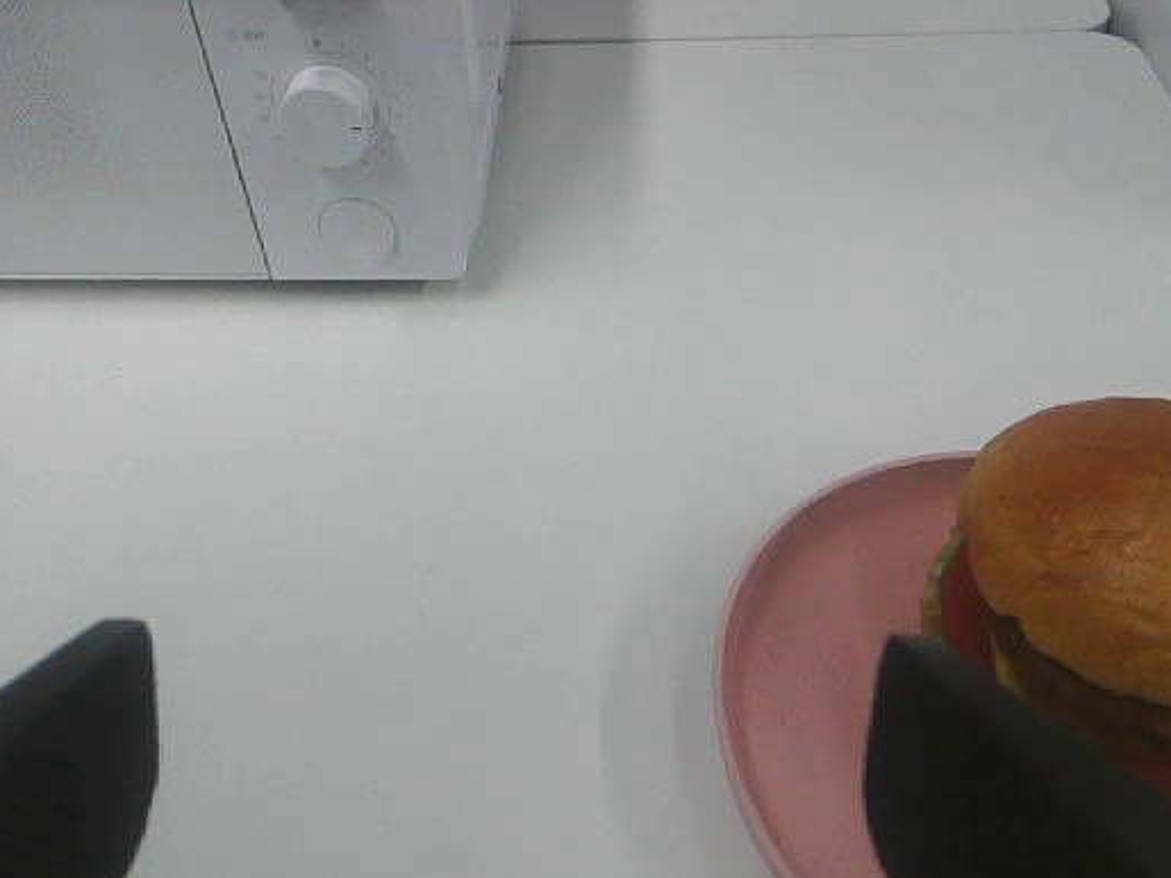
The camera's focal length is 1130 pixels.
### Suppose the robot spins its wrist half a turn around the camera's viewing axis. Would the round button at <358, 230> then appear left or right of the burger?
right

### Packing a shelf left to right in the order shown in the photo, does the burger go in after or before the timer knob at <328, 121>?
after

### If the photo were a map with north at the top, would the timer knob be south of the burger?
no

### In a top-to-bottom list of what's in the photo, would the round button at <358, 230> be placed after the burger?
no

